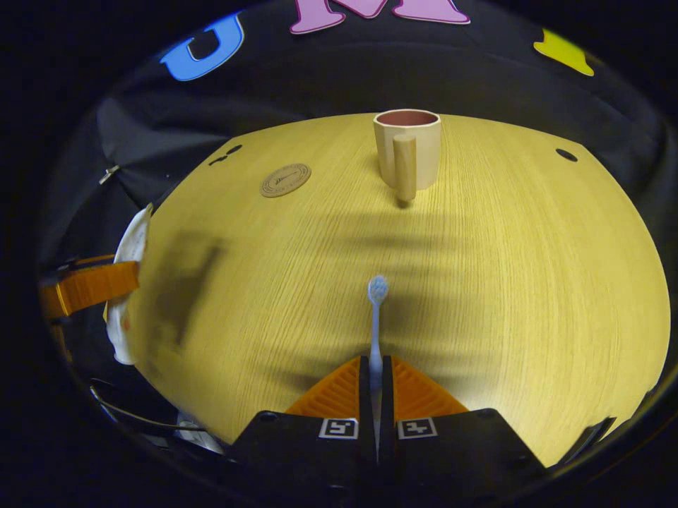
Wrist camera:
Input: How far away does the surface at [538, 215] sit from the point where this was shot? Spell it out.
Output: Twenty centimetres.
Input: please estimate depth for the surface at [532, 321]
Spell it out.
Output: Fourteen centimetres.
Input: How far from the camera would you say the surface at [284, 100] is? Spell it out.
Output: Forty-eight centimetres.
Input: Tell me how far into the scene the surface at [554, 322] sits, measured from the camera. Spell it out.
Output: Thirteen centimetres.
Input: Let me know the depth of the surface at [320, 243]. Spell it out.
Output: Twenty-six centimetres.
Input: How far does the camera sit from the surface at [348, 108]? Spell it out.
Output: Forty-eight centimetres.
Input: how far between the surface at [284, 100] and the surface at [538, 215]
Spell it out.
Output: Sixty-six centimetres.
